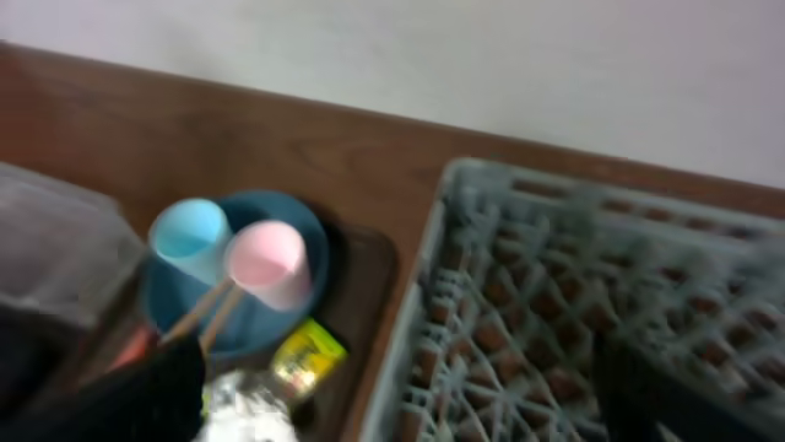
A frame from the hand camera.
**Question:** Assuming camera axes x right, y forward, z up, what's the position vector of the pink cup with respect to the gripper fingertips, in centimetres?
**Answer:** -12.7, 32.6, -1.9

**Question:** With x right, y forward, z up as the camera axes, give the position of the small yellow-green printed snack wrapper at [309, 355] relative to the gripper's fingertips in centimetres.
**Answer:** -8.3, 32.3, -10.8

